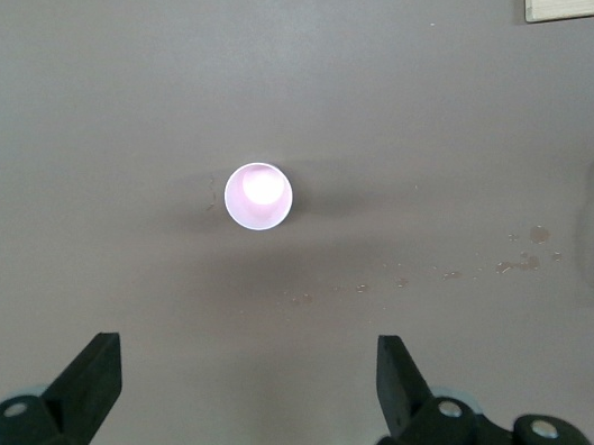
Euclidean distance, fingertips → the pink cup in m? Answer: 0.398
